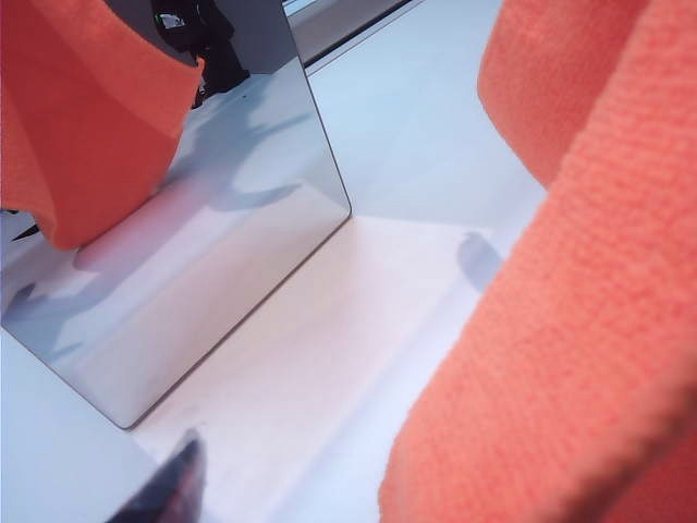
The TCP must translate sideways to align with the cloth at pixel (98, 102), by 9.3 centimeters to the left.
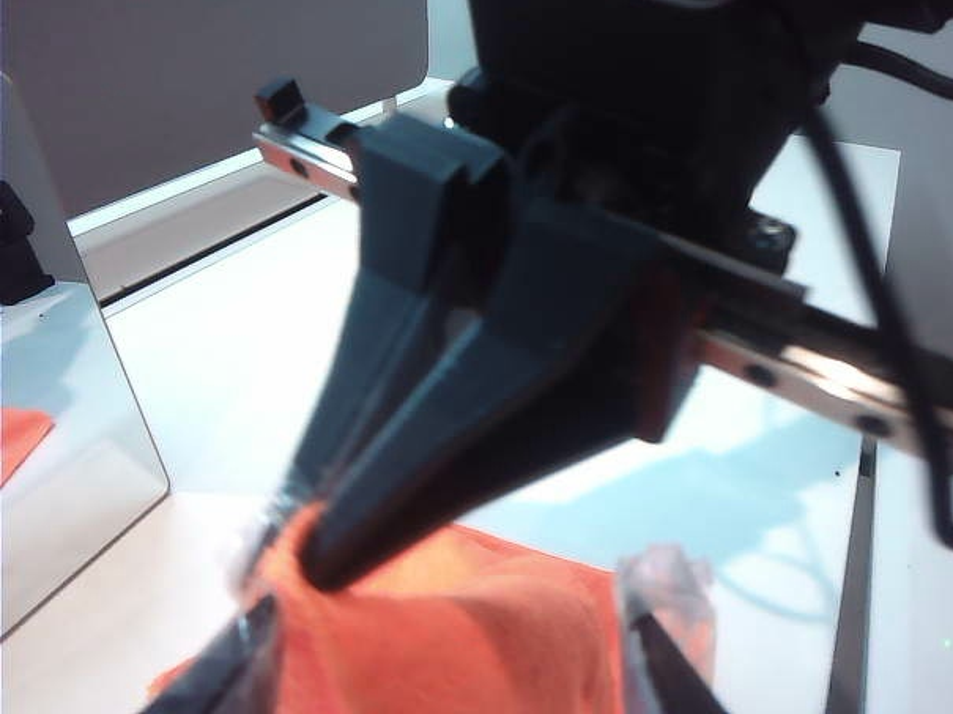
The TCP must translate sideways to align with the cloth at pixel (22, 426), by 21.3 centimeters to the left.
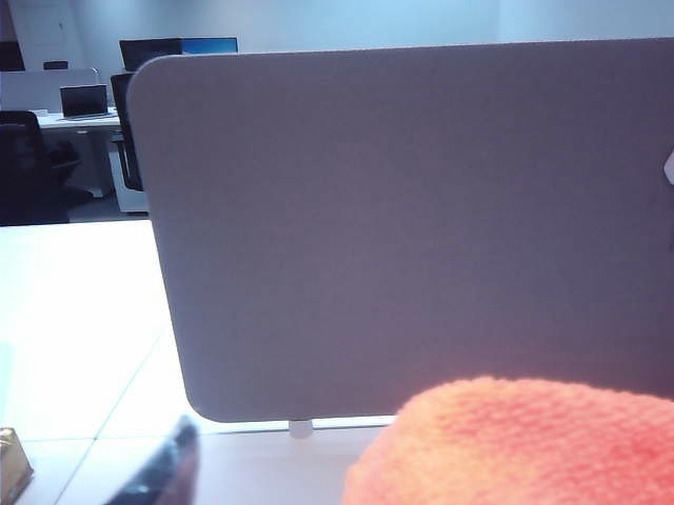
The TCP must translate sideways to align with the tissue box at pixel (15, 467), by 27.0 centimeters to the left.
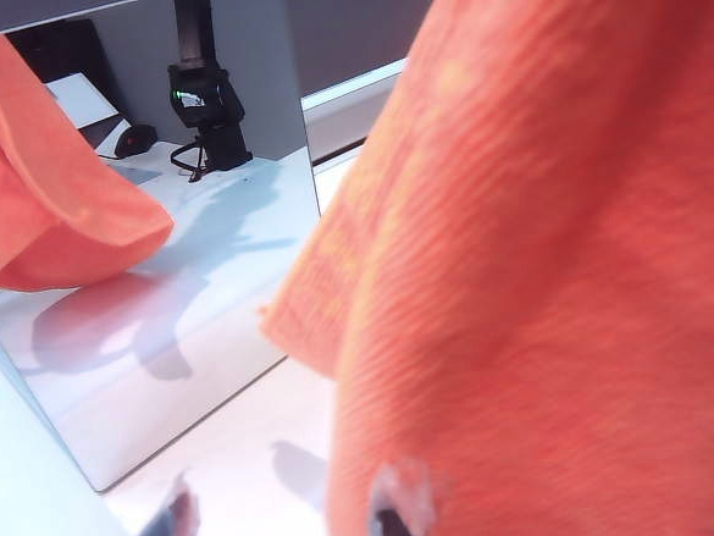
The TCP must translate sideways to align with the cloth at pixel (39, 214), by 11.5 centimeters to the left.
